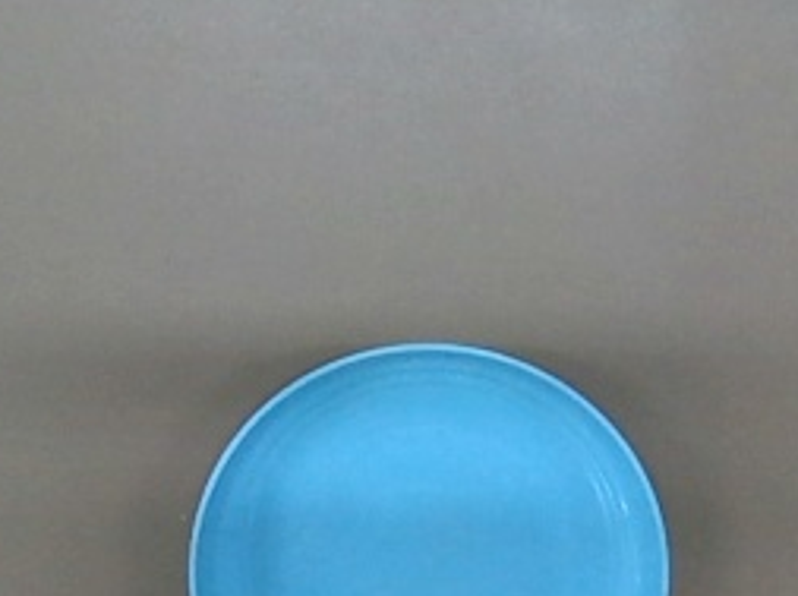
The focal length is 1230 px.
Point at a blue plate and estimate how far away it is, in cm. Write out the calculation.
Location: (430, 534)
Edge pixels: (190, 573), (667, 573)
Size in the image = 667 - 190 = 477 px
True size ≈ 19.7 cm
Distance = focal length * true size / size in the image = 1230 * 19.7 / 477 = 50.8 cm
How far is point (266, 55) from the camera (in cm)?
50.1
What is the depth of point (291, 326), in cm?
51.5
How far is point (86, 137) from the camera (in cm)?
50.6
